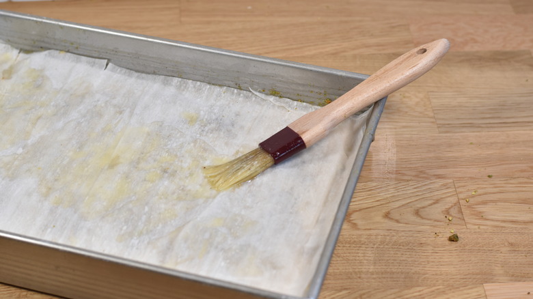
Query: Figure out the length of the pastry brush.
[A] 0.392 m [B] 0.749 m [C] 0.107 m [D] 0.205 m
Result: [D]
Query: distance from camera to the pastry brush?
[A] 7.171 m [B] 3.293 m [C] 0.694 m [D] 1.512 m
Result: [C]
